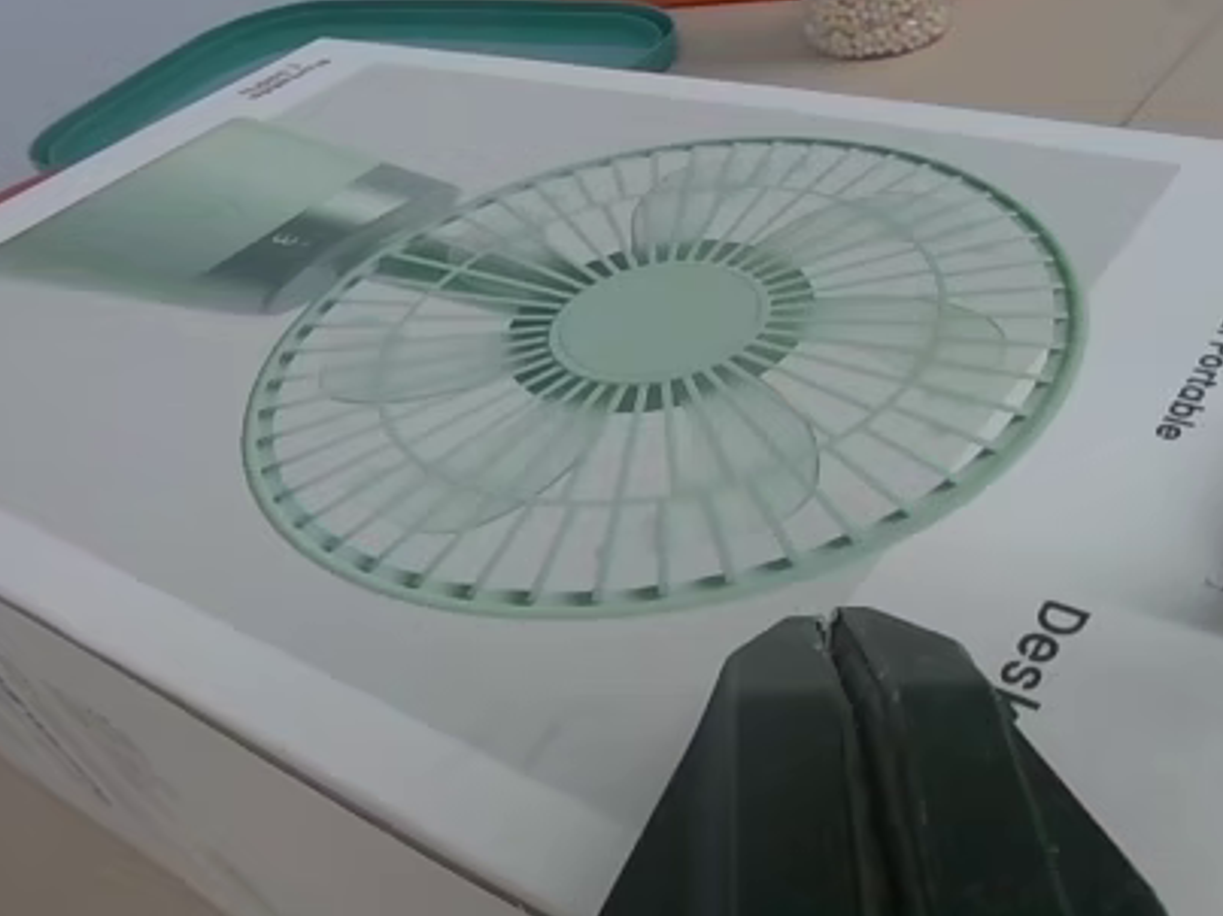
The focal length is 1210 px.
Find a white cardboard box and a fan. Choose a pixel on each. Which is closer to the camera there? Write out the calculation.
White cardboard box: at (392, 720), depth: about 11.3 cm
Fan: at (663, 377), depth: about 15.2 cm
Compare the depths: 11.3 < 15.2
Closer to the camera: white cardboard box
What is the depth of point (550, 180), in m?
0.199
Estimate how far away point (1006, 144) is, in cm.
18.8
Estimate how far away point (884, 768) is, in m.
0.074
